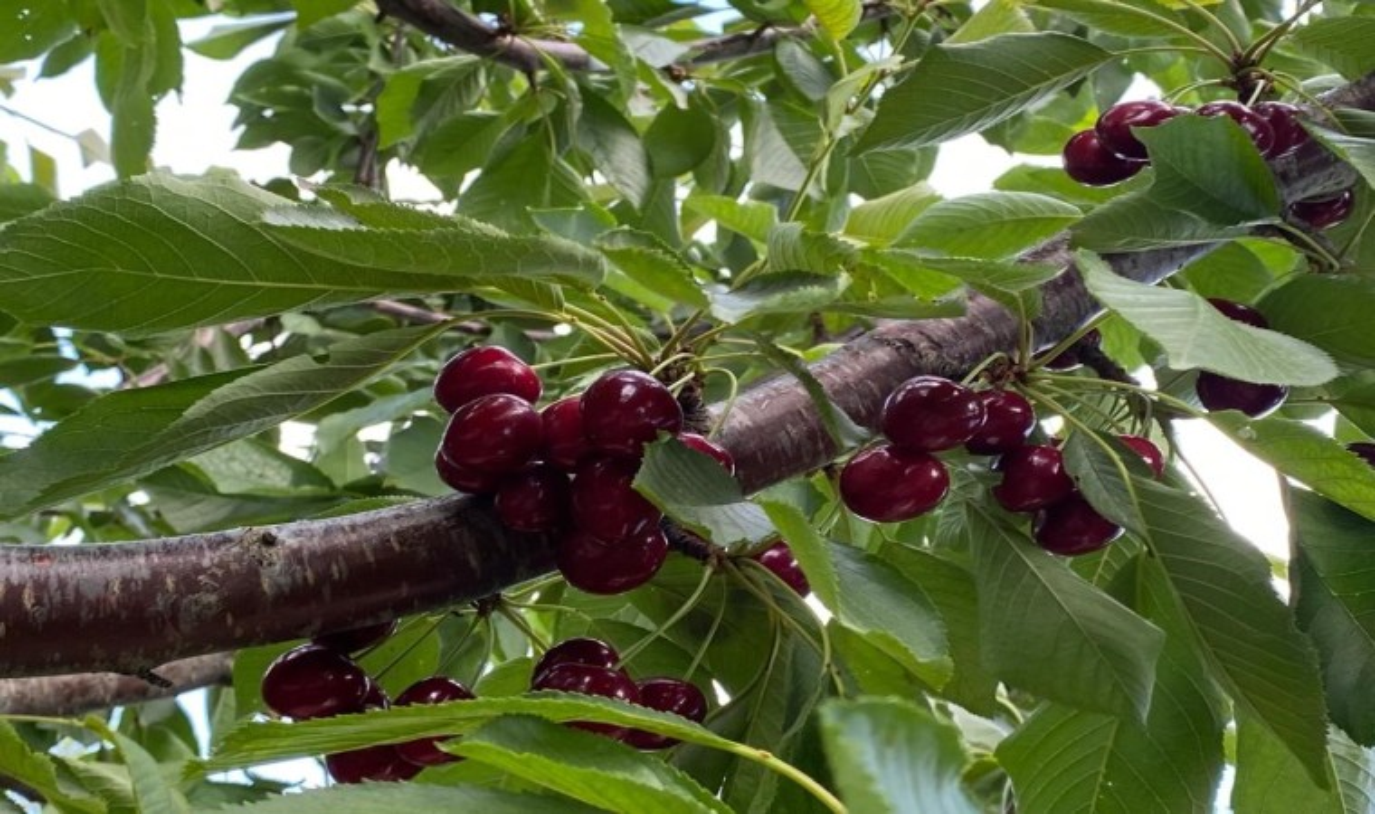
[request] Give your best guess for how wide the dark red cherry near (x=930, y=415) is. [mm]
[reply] 23 mm.
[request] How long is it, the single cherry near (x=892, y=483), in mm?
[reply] 24 mm.
